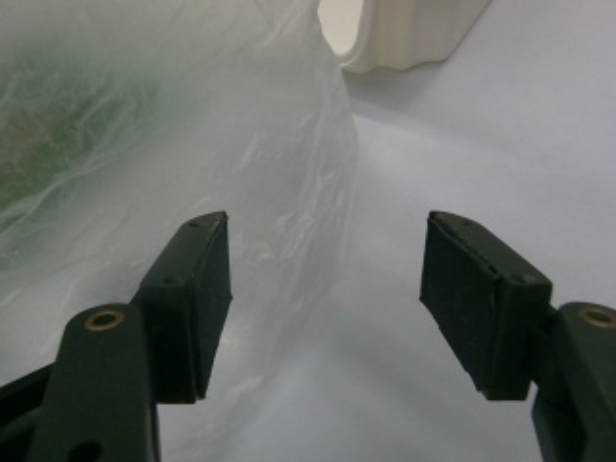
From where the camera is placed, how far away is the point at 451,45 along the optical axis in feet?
0.71

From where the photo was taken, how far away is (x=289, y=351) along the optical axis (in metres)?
0.15

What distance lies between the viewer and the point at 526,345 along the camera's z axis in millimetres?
73

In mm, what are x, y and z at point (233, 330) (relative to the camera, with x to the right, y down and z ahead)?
(-28, 37, 157)

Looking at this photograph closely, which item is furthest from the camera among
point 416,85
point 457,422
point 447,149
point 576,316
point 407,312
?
point 416,85

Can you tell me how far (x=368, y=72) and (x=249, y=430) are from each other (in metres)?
0.18

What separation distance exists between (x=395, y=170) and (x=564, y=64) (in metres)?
0.10

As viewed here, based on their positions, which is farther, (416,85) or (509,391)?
(416,85)

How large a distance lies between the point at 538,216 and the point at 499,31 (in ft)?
0.39

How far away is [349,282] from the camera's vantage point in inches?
6.48

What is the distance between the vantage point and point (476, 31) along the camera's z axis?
0.748ft

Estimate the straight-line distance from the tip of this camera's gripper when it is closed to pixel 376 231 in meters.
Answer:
0.07

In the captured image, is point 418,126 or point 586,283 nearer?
point 586,283

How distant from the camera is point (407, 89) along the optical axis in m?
0.21

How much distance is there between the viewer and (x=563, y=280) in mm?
149

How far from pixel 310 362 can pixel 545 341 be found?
9.5 cm

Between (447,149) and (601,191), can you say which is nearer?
(601,191)

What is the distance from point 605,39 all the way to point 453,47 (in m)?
0.07

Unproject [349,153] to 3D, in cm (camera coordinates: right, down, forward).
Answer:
(1.9, -3.5, 19.1)

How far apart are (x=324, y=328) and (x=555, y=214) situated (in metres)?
0.10

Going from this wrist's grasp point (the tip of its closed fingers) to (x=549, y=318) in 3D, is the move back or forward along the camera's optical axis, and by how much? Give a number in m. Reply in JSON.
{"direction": "back", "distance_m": 0.041}

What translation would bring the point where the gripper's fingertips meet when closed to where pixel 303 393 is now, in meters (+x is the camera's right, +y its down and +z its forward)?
(-0.009, 0.050, 0.034)

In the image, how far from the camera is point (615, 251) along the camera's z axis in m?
0.15

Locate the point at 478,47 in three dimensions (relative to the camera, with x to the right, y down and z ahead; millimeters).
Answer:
(90, -97, 221)

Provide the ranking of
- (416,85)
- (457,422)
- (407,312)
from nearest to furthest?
(457,422)
(407,312)
(416,85)

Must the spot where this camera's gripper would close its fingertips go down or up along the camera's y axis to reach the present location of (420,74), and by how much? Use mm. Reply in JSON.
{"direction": "up", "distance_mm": 88}

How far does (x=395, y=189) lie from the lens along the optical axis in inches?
7.22
